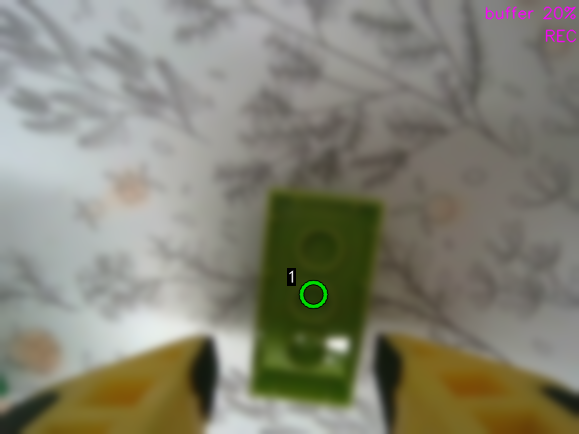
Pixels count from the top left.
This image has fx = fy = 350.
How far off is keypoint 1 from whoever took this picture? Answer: Around 0.09 m.
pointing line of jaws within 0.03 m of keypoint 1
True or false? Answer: True.
